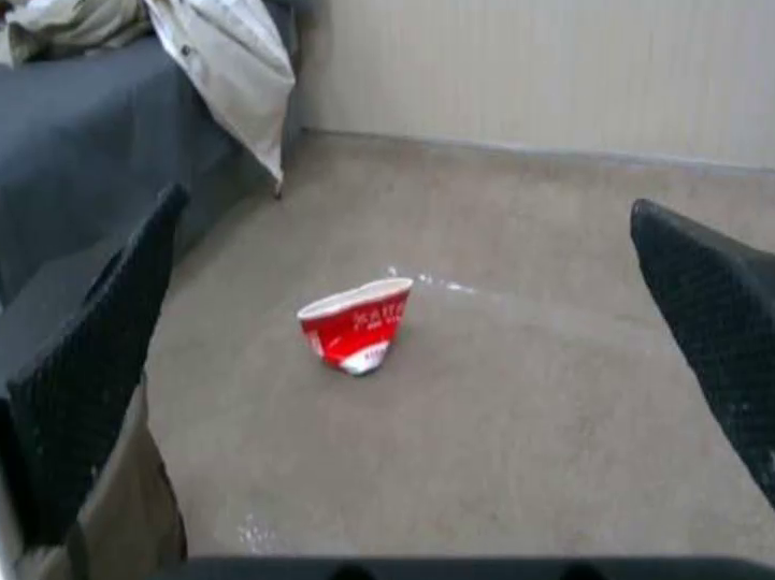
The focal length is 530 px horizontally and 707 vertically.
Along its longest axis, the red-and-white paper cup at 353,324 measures 12.8 cm.
